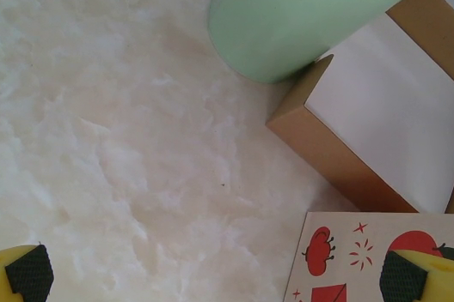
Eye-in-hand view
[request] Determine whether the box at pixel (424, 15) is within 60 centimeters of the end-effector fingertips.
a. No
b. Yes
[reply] b.
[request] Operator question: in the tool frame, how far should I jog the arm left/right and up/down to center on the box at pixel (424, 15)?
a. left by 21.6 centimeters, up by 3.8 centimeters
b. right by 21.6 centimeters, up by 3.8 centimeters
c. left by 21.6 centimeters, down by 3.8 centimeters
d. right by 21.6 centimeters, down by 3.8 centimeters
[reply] b.
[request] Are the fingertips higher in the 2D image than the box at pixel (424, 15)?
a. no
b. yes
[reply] a.
